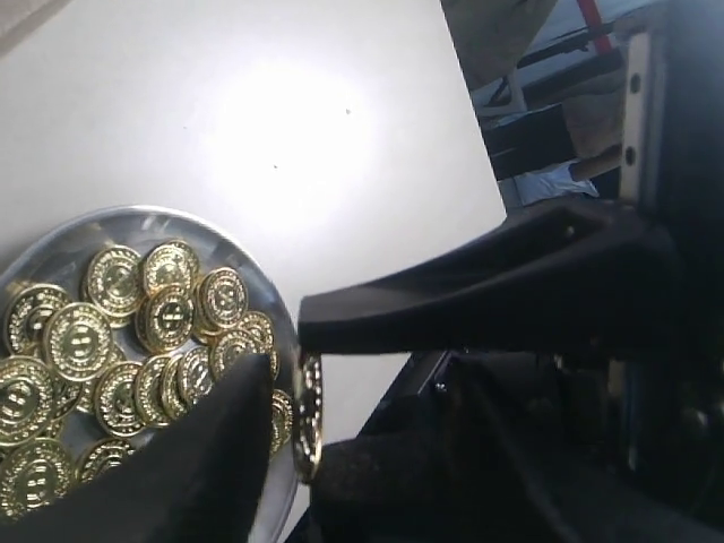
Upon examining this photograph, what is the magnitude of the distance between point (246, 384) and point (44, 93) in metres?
0.23

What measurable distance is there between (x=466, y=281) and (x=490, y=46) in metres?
1.38

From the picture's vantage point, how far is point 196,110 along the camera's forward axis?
0.35m

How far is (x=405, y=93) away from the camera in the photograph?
641 mm

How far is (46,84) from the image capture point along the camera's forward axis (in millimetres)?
269

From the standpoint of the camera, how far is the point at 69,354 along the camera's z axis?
24.5cm

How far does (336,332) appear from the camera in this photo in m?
0.13

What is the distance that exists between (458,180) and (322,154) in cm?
31.2

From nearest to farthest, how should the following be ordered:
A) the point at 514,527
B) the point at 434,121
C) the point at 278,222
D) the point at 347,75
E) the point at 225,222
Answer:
the point at 514,527 → the point at 225,222 → the point at 278,222 → the point at 347,75 → the point at 434,121

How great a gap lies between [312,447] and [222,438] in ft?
0.17

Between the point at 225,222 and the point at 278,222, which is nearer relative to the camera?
the point at 225,222

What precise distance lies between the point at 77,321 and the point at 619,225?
226 millimetres

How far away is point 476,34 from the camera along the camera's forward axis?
1327 mm

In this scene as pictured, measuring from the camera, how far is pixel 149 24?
1.093ft

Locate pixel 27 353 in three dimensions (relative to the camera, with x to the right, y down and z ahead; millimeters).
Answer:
(-136, 44, 231)

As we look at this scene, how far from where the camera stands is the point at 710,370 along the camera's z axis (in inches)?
4.56

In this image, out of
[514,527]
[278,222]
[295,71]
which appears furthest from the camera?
[295,71]

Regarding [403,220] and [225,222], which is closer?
[225,222]

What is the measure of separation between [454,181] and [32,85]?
52.9cm

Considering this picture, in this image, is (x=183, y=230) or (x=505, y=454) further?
(x=183, y=230)

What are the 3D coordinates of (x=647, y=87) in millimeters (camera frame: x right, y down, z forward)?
(58, -32, 114)

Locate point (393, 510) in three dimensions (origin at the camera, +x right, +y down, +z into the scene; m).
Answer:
(0.007, 0.059, 0.125)

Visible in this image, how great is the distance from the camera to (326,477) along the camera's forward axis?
0.13m
